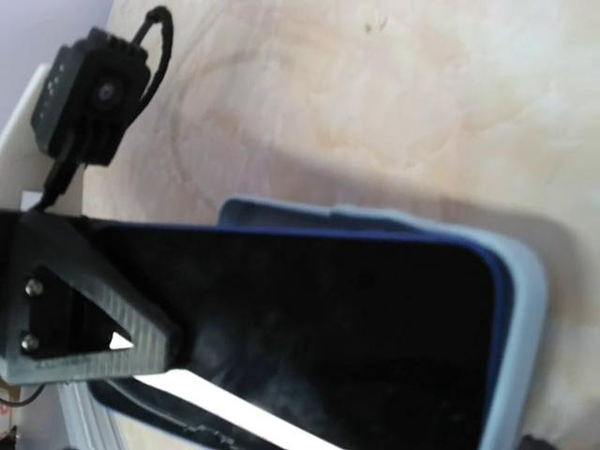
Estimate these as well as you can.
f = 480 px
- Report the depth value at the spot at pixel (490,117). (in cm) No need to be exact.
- Roughly 12 centimeters from the viewpoint.
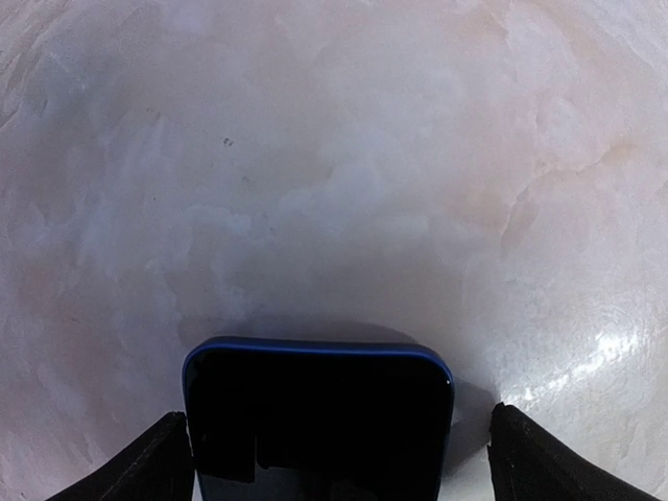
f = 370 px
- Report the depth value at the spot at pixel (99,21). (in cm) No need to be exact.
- Roughly 9 centimeters from the viewpoint.
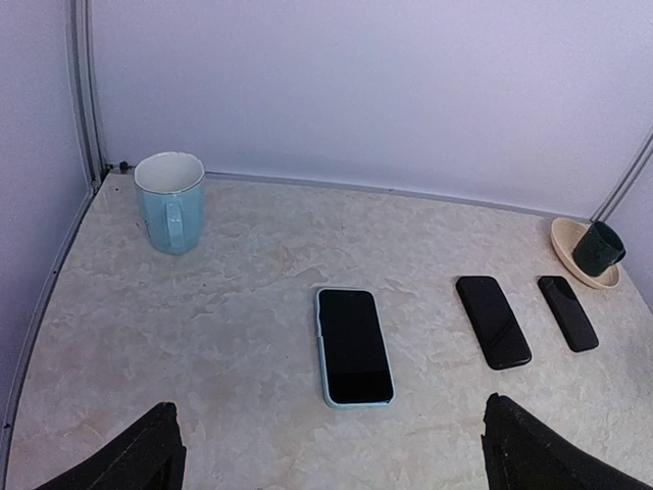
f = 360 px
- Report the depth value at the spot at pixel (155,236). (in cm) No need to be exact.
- Roughly 40 centimeters from the viewpoint.
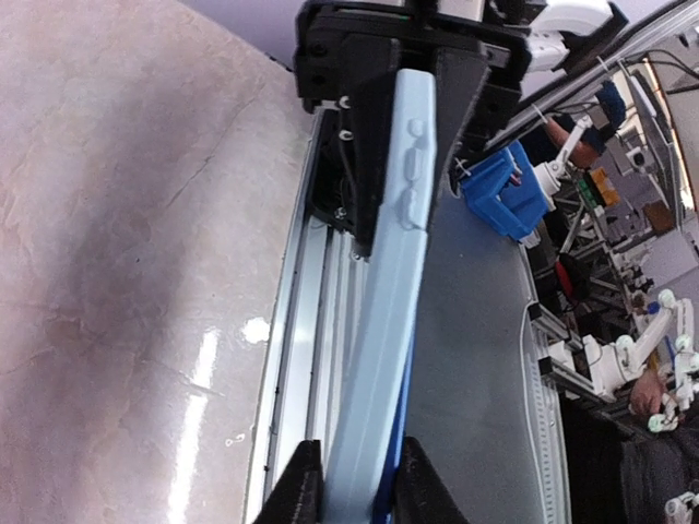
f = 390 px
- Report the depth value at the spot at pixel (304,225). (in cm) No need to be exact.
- Roughly 37 centimeters from the viewpoint.
